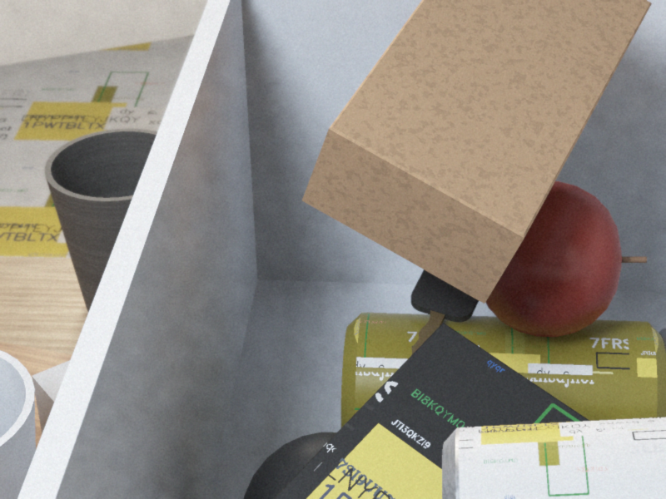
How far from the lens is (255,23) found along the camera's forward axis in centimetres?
64.5

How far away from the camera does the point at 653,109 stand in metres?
0.653

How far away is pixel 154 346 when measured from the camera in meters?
0.468

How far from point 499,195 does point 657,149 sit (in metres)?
0.207

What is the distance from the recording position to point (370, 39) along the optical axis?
0.645 m

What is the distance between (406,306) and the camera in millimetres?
702

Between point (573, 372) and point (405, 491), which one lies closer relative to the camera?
point (405, 491)

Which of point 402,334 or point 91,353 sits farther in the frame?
point 402,334

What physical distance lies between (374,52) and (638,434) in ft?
0.993

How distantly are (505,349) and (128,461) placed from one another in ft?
0.622

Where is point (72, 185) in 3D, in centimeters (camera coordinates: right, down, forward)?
(-12.8, -3.1, 69.8)

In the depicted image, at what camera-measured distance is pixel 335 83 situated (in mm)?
659

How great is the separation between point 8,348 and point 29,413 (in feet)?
0.646

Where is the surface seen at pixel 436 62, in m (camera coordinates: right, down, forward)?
(0.038, -0.068, 0.513)

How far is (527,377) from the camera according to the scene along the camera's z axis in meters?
0.562

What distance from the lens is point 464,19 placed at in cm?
53.0

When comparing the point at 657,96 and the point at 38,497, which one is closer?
the point at 38,497
